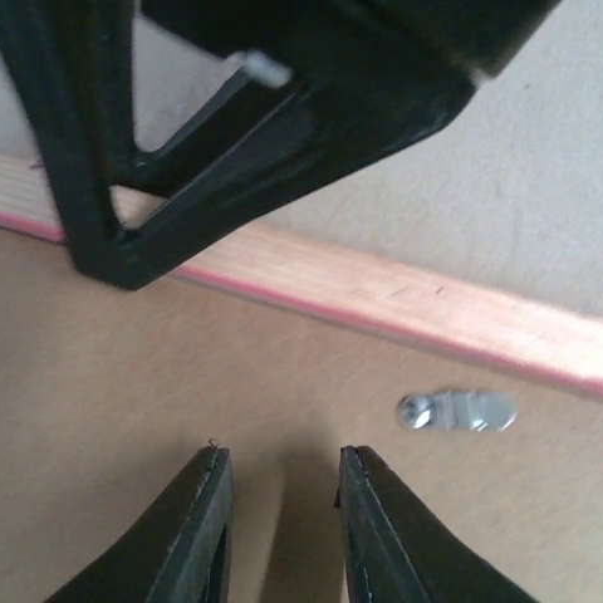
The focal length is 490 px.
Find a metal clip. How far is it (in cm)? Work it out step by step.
Location: (456, 411)
Endpoints: (396, 410), (515, 410)
Span in pixels = 515 - 396 = 119 px
True span: about 2.8 cm
Distance from the camera = focal length * true span / span in pixels = 490 * 2.8 / 119 = 11.5 cm
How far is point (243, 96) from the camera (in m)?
0.100
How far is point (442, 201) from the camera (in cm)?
13.2
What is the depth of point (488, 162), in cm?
13.6
